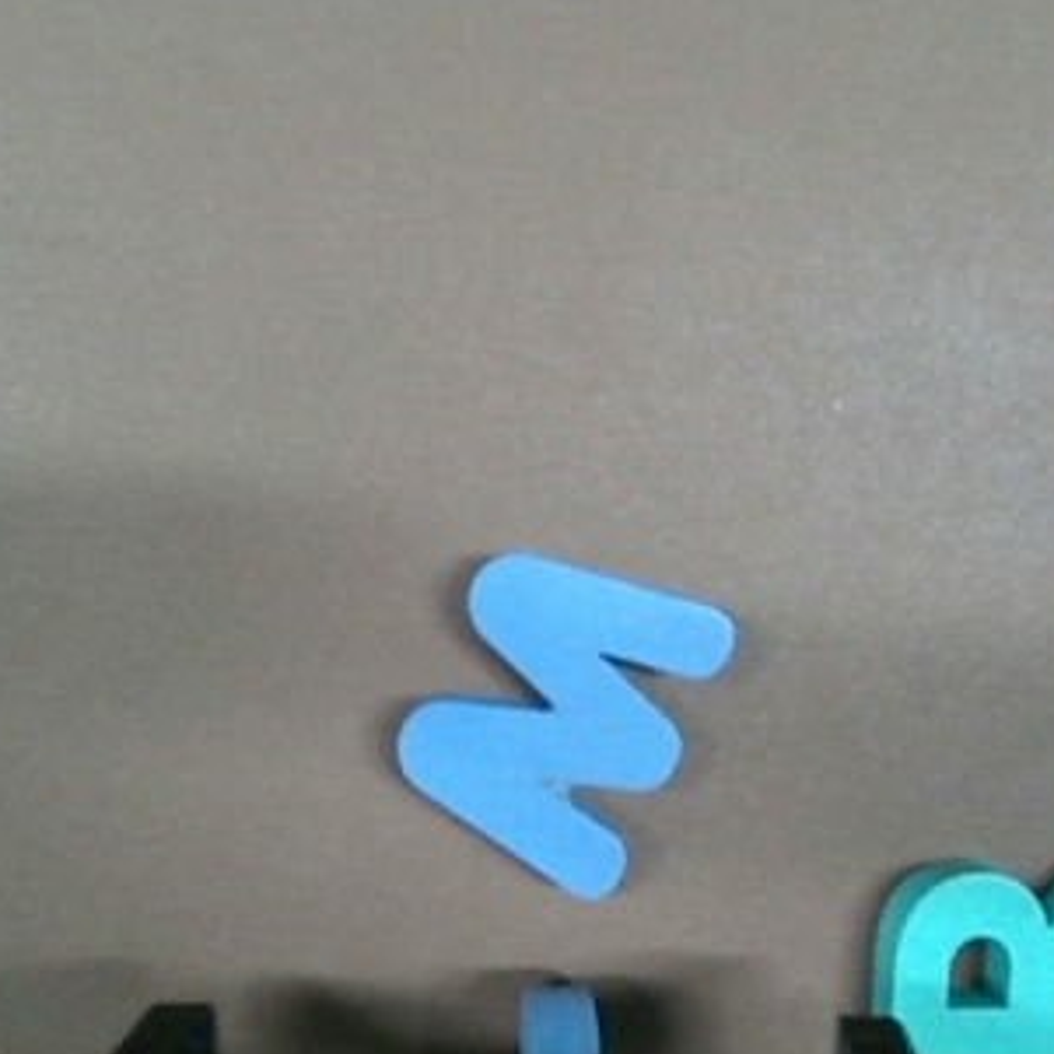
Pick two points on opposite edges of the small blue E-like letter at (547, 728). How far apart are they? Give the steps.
True size ≈ 3.5 cm
Endpoints: (493, 838), (622, 577)
Size in the image = √((622 − 493)² + (838 − 577)²) = 291 px
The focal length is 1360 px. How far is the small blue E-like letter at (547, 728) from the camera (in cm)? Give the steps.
Distance from the camera = focal length × true size / size in the image = 1360 × 3.5 / 291 = 16.4 cm
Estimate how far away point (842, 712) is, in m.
0.17
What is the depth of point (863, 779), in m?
0.17
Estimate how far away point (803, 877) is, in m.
0.17
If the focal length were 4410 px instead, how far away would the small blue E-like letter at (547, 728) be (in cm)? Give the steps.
Distance from the camera = focal length × true size / size in the image = 4410 × 3.5 / 291 = 53.0 cm
